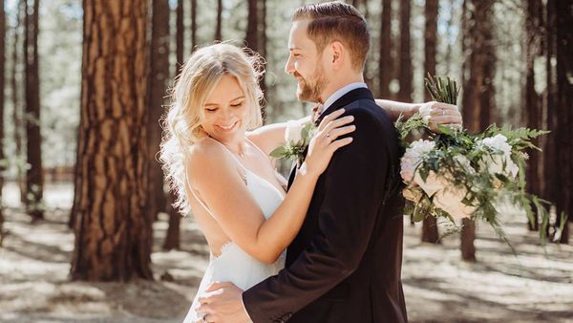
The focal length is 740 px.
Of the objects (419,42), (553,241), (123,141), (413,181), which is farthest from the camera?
(419,42)

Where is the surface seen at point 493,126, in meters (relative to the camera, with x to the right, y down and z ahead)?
(0.81, -0.14, 2.92)

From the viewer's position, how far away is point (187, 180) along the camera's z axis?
10.2ft

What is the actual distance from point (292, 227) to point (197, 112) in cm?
70

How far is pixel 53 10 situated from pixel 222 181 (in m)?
31.0

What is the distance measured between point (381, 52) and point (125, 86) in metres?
11.1

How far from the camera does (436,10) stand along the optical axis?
16.8 metres

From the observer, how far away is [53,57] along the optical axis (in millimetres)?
36250

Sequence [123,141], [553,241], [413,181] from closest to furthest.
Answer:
[413,181], [123,141], [553,241]

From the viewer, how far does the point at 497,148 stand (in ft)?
8.80

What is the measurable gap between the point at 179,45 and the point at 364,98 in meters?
15.8

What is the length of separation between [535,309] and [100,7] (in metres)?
7.30

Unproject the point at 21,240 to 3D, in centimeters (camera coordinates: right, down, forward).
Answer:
(-692, 206, 1939)

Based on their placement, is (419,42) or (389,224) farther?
(419,42)

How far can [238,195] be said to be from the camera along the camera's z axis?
2.89 meters

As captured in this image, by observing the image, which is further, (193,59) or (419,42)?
(419,42)

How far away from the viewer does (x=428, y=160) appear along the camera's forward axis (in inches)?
100

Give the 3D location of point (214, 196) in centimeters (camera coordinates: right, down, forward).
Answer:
(-28, 14, 291)

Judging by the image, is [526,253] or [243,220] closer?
[243,220]

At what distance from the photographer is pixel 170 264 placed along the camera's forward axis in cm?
1449

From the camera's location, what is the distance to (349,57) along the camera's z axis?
9.20 feet

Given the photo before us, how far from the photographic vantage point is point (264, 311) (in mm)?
2625

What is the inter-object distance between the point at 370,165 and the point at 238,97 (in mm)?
871
